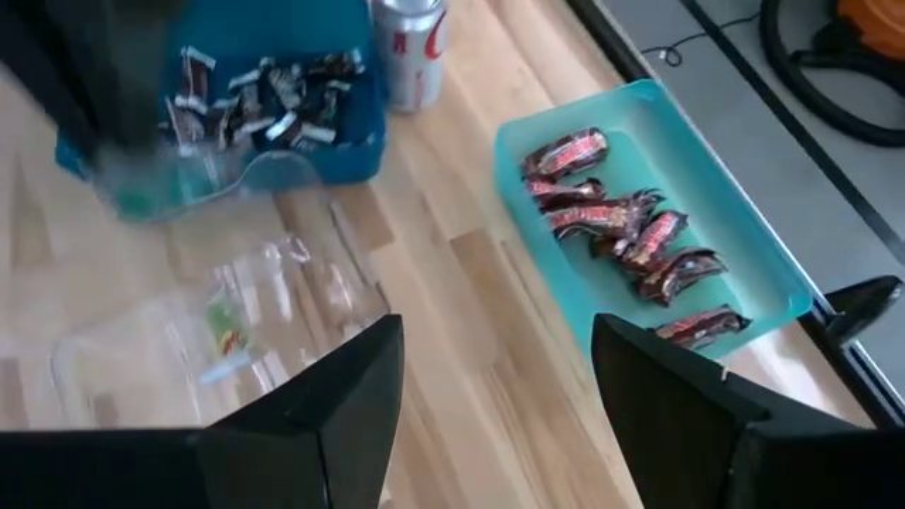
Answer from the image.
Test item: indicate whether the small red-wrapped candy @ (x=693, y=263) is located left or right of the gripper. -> Right, that's it.
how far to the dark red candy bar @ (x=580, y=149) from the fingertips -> Distance is 37.6 cm.
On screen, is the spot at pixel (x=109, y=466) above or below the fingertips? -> The spot at pixel (x=109, y=466) appears below the fingertips in the image.
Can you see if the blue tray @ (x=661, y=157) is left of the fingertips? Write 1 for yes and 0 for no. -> 0
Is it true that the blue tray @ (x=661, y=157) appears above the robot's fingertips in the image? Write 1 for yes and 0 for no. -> 1.
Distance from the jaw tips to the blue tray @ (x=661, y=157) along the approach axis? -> About 38.2 cm, forward only.
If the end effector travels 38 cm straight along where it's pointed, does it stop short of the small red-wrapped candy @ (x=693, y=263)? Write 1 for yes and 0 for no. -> 0
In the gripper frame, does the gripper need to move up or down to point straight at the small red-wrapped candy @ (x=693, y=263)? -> Move the gripper down.
